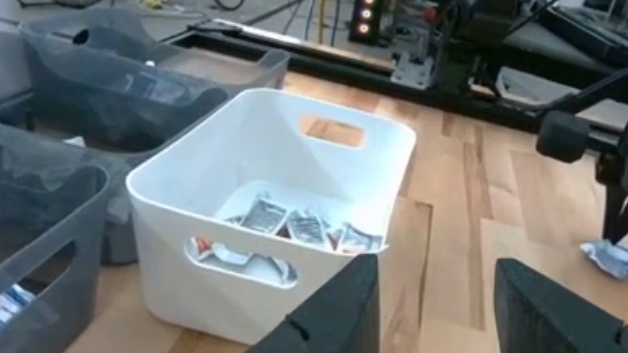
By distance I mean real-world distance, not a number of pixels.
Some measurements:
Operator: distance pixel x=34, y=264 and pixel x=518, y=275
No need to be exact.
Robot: 24 centimetres
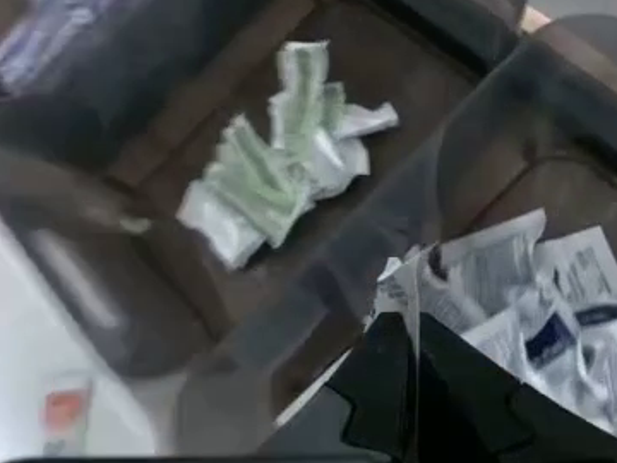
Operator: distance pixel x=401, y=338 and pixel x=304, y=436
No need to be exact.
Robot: 3 centimetres
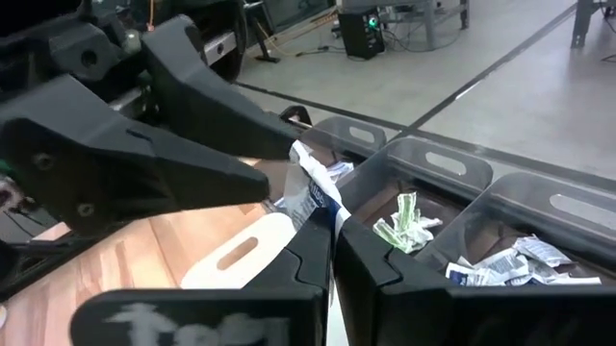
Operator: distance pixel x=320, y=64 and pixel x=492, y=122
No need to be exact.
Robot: 231 centimetres
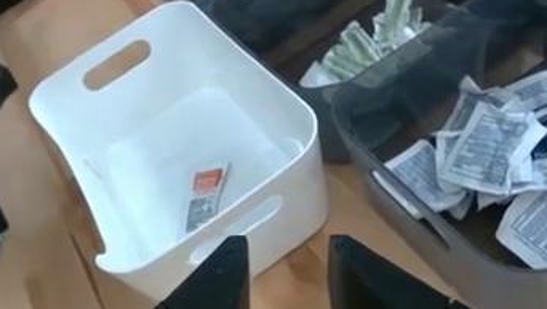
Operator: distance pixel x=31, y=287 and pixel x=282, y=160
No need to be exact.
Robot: 20 centimetres
